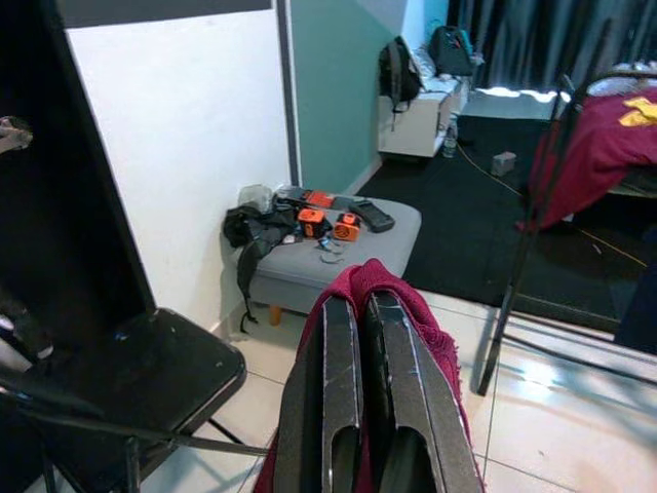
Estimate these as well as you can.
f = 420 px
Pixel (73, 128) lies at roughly 0.81 m from the camera.
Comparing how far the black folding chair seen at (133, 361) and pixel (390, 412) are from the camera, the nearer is pixel (390, 412).
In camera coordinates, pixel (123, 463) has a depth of 0.68 m.
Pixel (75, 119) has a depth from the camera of 0.80 m.
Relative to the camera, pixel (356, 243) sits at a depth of 1.21 m.
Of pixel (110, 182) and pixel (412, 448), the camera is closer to pixel (412, 448).
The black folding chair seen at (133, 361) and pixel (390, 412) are 0.92 m apart.
